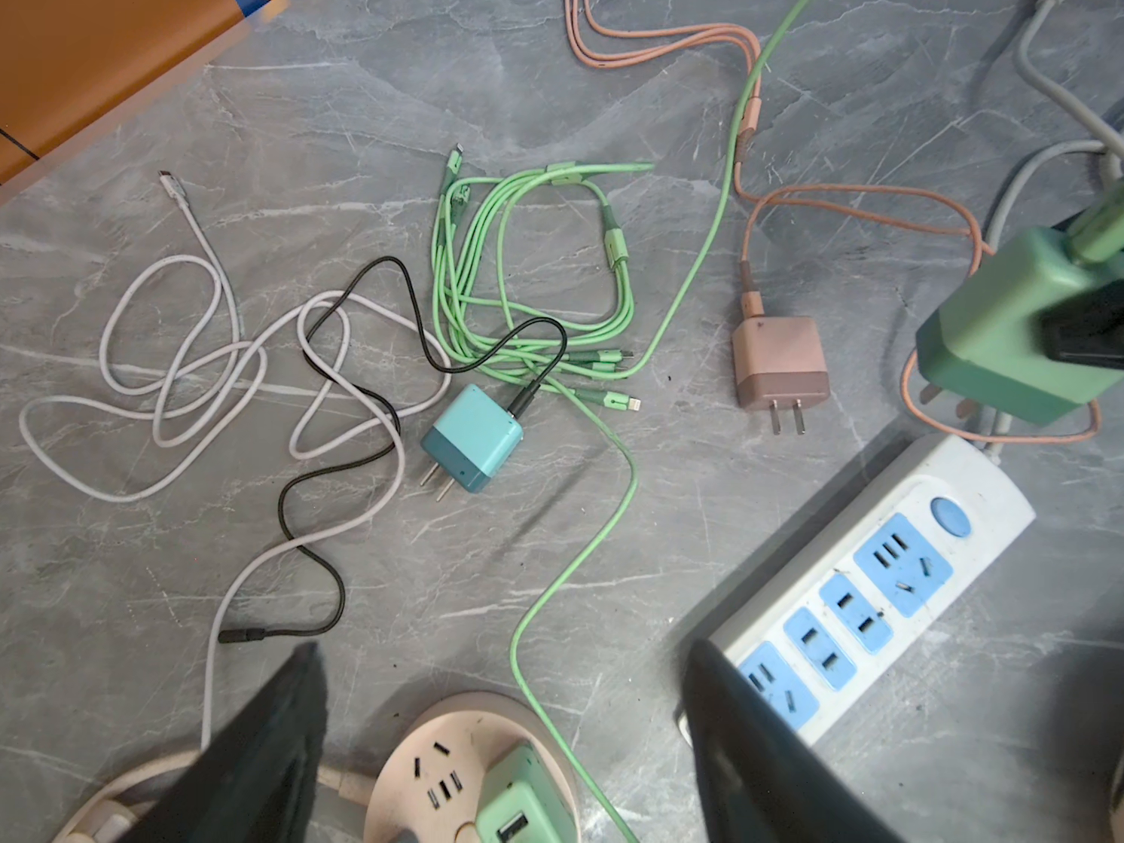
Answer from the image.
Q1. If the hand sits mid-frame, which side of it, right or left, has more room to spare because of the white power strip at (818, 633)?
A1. left

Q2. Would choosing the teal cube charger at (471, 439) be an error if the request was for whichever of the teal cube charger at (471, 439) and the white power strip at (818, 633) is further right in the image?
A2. yes

